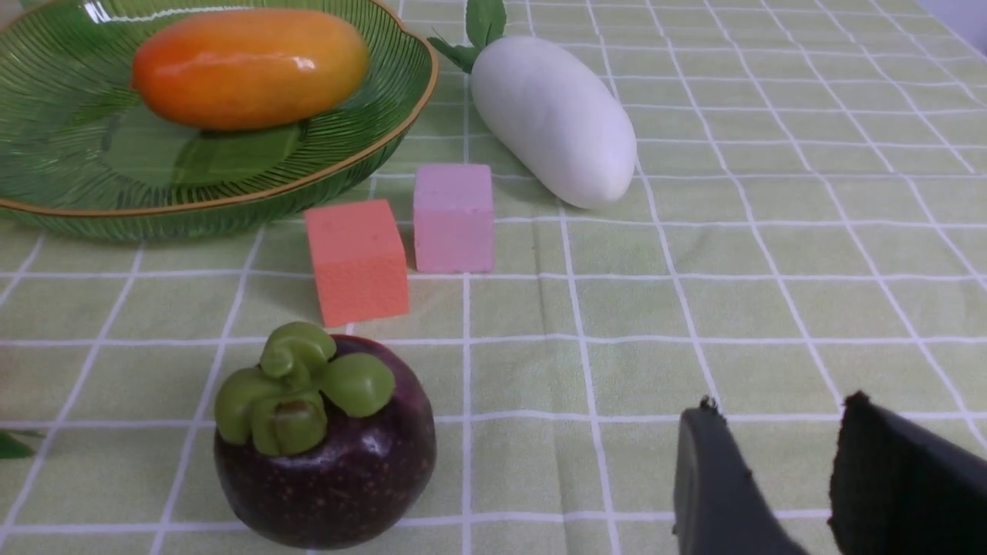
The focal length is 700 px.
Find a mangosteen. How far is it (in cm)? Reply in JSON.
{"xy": [324, 442], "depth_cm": 18.9}
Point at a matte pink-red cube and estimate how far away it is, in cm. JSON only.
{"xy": [453, 186], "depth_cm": 30.0}
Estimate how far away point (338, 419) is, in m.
0.192
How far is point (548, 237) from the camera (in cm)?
33.4
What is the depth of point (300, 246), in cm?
32.2
